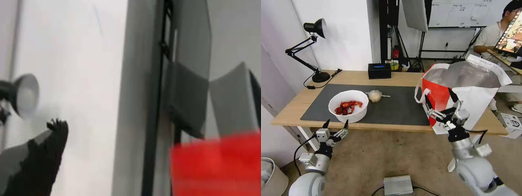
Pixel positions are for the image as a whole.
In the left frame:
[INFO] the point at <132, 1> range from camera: 100.9 centimeters.
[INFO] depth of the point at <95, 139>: 94.1 centimeters.
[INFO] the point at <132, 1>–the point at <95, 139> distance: 42.7 centimeters.
